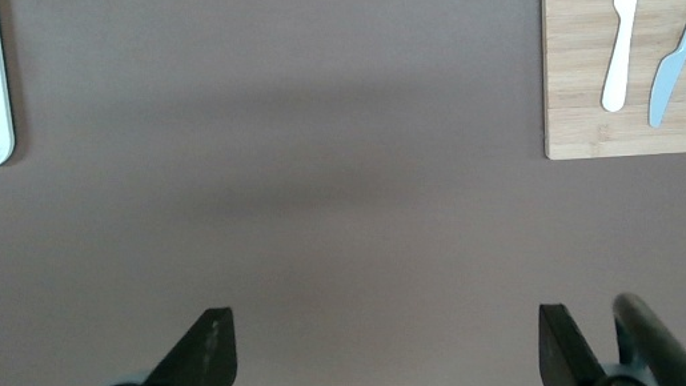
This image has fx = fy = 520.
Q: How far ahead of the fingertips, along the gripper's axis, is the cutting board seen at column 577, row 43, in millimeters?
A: 361mm.
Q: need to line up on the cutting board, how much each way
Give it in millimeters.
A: 171mm to the right, then 101mm up.
